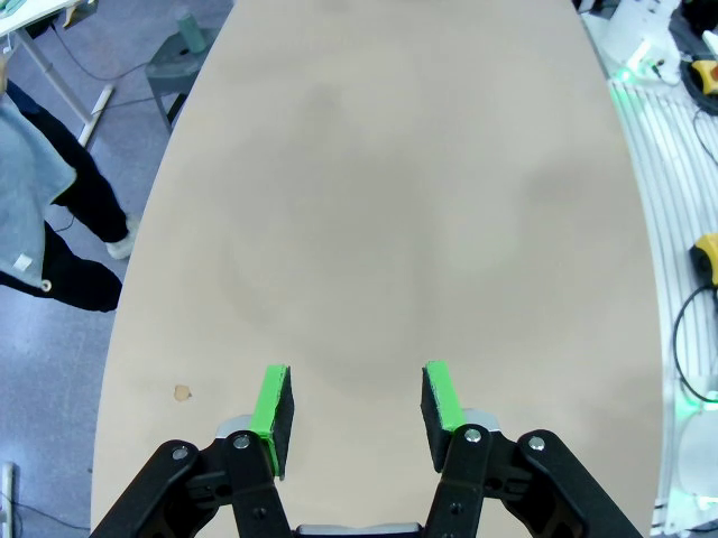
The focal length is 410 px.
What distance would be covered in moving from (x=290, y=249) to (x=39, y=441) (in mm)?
1583

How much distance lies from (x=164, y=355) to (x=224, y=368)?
6.9cm

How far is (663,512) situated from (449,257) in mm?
512

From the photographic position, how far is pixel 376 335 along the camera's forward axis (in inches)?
14.75

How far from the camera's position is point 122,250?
138.1 centimetres

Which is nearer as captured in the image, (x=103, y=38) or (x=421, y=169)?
(x=421, y=169)

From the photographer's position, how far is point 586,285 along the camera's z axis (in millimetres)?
380

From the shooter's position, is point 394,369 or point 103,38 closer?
point 394,369

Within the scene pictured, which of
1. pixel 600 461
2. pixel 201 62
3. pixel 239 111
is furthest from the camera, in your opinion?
pixel 201 62

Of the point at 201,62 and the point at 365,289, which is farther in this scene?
the point at 201,62

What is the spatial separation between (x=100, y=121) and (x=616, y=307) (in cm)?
221.9

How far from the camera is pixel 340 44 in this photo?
20.08 inches

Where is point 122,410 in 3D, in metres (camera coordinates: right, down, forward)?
(-0.243, 0.139, 0.358)

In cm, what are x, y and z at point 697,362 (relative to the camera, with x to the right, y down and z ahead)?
(53.0, 13.4, 46.5)

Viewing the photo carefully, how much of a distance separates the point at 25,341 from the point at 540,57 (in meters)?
1.970

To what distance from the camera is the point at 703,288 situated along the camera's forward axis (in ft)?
1.634

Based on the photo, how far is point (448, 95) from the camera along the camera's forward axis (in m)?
0.468

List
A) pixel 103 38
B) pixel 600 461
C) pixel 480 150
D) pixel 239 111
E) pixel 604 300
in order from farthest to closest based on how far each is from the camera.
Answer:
pixel 103 38
pixel 239 111
pixel 480 150
pixel 604 300
pixel 600 461

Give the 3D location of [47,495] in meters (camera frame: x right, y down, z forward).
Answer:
(-1.232, 0.872, 1.100)

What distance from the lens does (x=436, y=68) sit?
1.591 ft

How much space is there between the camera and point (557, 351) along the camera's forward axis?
14.16 inches

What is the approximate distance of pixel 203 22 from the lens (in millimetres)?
1887

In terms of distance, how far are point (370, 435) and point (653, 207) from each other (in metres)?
0.596
